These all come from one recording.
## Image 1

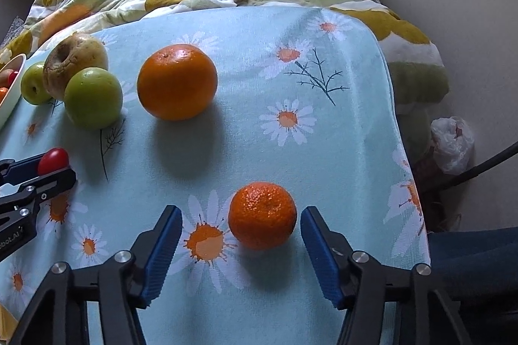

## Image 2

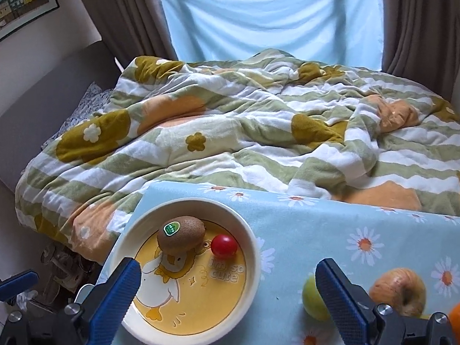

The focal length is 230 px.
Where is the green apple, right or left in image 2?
Right
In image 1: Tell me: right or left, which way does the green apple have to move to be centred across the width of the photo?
Right
